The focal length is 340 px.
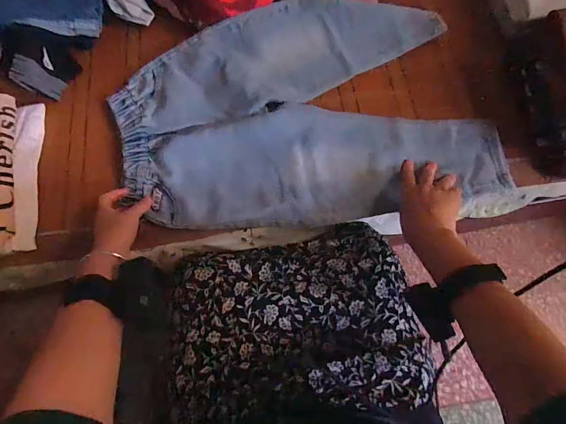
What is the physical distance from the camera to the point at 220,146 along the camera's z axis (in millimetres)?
583

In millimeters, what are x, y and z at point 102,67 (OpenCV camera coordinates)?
(-369, -296, 677)

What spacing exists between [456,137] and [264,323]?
1.491 feet

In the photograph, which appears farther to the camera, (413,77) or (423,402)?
(413,77)

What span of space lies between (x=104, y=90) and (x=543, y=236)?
1.083 m

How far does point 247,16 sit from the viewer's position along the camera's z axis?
65.0 cm

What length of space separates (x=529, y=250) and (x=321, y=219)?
0.680 metres

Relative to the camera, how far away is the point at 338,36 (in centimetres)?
66.4

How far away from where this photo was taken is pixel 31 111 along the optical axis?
2.029ft

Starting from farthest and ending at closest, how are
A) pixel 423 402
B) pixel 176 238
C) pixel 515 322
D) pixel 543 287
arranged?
pixel 543 287 → pixel 176 238 → pixel 423 402 → pixel 515 322

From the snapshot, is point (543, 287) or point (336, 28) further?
point (543, 287)

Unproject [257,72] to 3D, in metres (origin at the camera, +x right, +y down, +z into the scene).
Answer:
(-0.047, -0.260, 0.626)

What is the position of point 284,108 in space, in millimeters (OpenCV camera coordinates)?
(2, -184, 602)

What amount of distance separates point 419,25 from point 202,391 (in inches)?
28.61

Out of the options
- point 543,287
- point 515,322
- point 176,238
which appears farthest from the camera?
point 543,287

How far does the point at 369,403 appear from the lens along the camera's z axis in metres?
0.454

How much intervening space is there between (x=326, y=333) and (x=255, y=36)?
0.546m

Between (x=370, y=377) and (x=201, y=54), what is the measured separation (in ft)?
1.999

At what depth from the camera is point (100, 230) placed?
48.4 centimetres

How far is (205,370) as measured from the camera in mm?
464

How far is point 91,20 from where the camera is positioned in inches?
24.91

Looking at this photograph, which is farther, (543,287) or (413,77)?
(543,287)

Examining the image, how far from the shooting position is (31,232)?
0.555 metres
